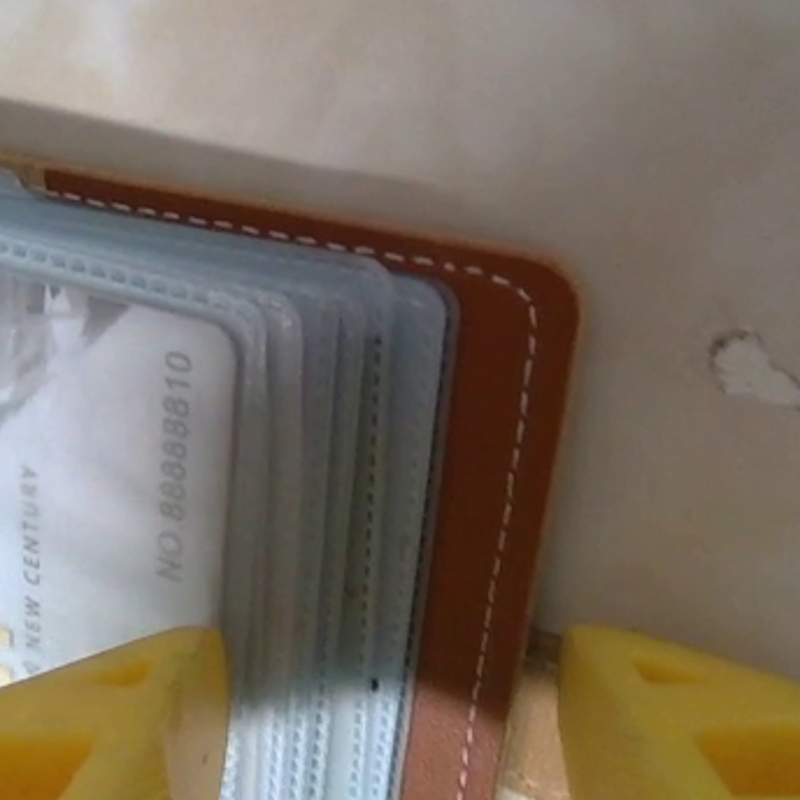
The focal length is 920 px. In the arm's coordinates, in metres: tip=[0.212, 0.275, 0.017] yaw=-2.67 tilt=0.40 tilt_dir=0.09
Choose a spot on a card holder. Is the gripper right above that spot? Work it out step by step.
Card holder: at (515, 303)
Spot straight below the gripper: (395, 668)
Offset right in the image ≈ 0.010 m
Offset up in the image ≈ 0.039 m
Image right, in the arm's axes = (cos(yaw), sin(yaw)) = (cos(-2.67), sin(-2.67)) = (-0.891, -0.454)
Image up, in the arm's axes = (-sin(yaw), cos(yaw)) = (0.454, -0.891)
Move = offset right * image right + offset up * image up = 0.010 * (-0.891, -0.454) + 0.039 * (0.454, -0.891) = (0.009, -0.039) m
Goal = tip + move = (0.212, 0.275) + (0.009, -0.039) = (0.221, 0.236) m
Distance to move = sqrt(0.009^2 + (-0.039)^2) = 0.040 m
Lined up (within 0.02 m)? 0.040 >= 0.02, so no
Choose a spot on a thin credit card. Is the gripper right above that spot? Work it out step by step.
Thin credit card: at (12, 440)
Spot straight below the gripper: (395, 668)
Offset right in the image ≈ -0.037 m
Offset up in the image ≈ 0.024 m
Image right, in the arm's axes = (cos(yaw), sin(yaw)) = (cos(-2.67), sin(-2.67)) = (-0.891, -0.454)
Image up, in the arm's axes = (-sin(yaw), cos(yaw)) = (0.454, -0.891)
Move = offset right * image right + offset up * image up = -0.037 * (-0.891, -0.454) + 0.024 * (0.454, -0.891) = (0.044, -0.005) m
Goal = tip + move = (0.212, 0.275) + (0.044, -0.005) = (0.256, 0.270) m
Distance to move = sqrt(0.044^2 + (-0.005)^2) = 0.044 m
Lined up (within 0.02 m)? 0.044 >= 0.02, so no
